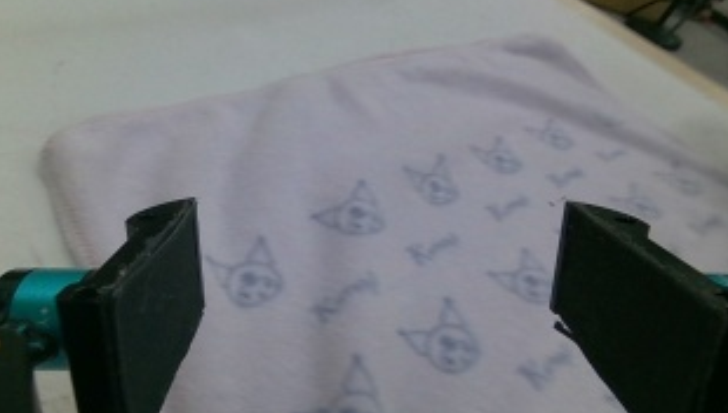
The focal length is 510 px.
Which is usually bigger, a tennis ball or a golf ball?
A tennis ball is bigger than a golf ball.
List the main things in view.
Printed cloth, pale tabletop, two gripper jaws
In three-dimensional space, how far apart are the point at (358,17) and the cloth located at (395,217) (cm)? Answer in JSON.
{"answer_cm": 18.1}
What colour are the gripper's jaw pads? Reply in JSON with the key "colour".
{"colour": "black"}
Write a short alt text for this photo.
A soft cloth printed with cartoon faces lies on a table between a gripper's two jaws.
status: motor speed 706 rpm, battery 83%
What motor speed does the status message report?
The motor speed is reported as 706 rpm.
